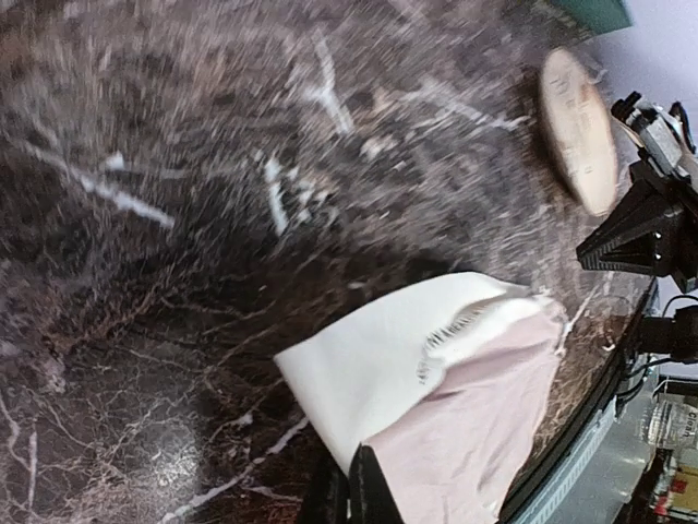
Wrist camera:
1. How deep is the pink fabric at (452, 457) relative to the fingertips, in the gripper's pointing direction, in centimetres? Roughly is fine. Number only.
8
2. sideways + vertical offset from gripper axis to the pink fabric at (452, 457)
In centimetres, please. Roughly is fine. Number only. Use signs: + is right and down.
(7, 11)
